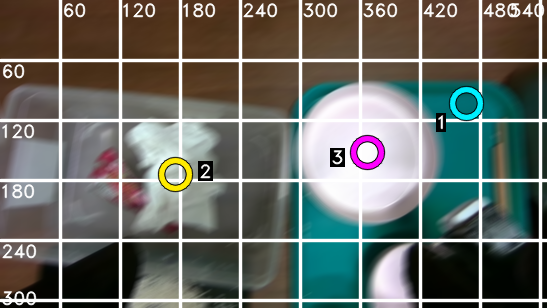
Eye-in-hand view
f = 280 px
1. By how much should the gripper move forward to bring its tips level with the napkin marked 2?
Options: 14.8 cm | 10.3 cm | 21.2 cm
21.2 cm
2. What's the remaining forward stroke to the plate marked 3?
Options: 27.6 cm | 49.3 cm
27.6 cm
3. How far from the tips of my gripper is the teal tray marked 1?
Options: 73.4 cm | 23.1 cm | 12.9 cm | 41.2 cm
41.2 cm
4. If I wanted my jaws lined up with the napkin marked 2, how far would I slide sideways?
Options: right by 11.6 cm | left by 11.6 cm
left by 11.6 cm
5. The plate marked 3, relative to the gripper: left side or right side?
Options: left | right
right
